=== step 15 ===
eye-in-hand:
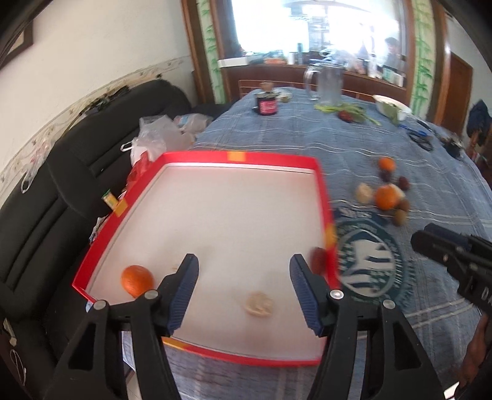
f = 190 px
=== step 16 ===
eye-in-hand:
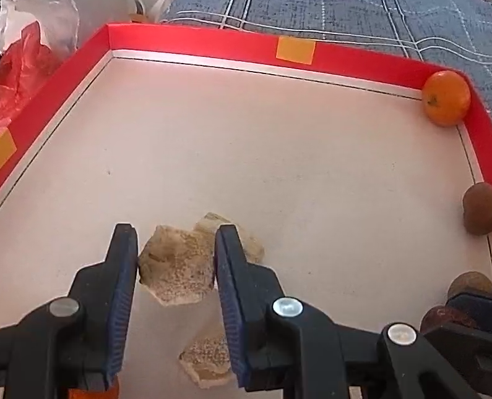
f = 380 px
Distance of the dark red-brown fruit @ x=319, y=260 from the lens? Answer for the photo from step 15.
166 mm
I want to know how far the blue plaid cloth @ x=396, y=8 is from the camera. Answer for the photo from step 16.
326 mm
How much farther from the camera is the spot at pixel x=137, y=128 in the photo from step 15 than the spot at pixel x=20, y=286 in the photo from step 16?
746 mm
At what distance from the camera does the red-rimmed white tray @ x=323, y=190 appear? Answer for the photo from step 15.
218 mm
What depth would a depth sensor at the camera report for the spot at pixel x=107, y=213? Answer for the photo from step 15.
755 mm
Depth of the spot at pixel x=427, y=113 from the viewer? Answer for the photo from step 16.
221 mm
